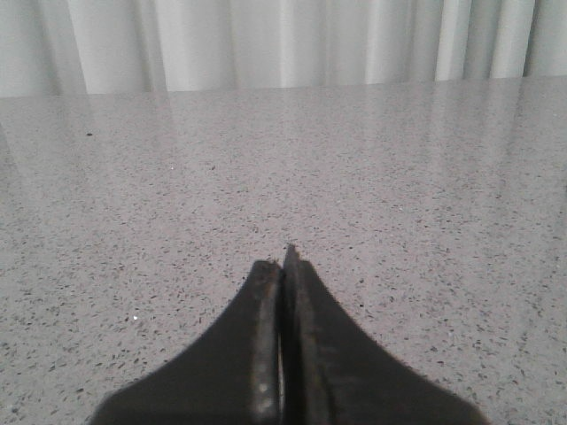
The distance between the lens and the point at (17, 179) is 391 millimetres.
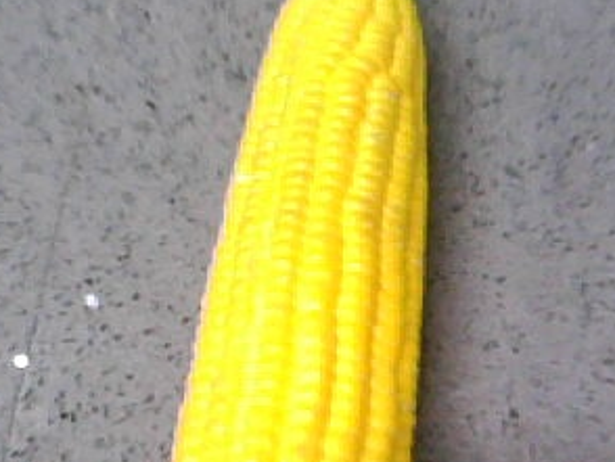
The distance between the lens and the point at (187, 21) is 320 millimetres.
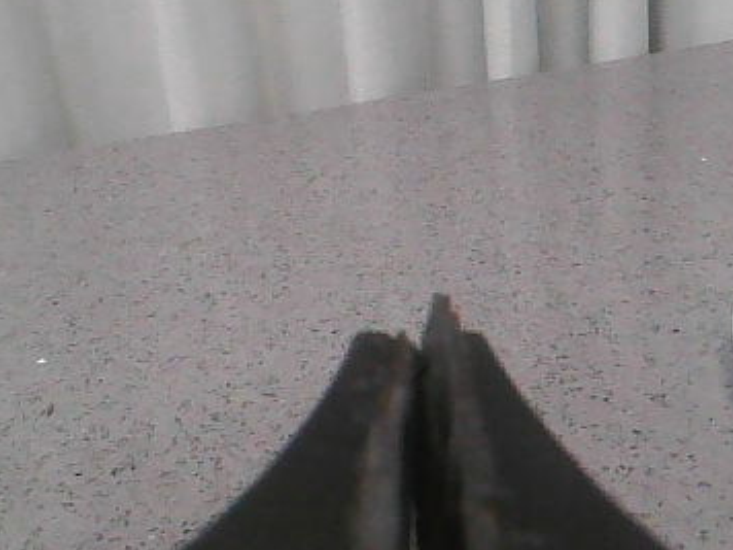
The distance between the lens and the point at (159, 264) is 556 millimetres.
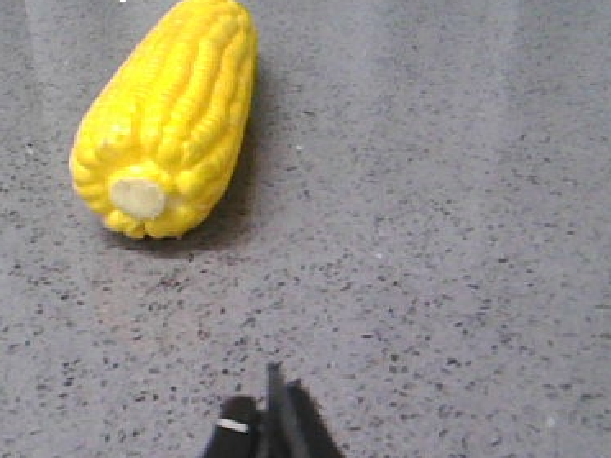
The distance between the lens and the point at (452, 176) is 304 millimetres.
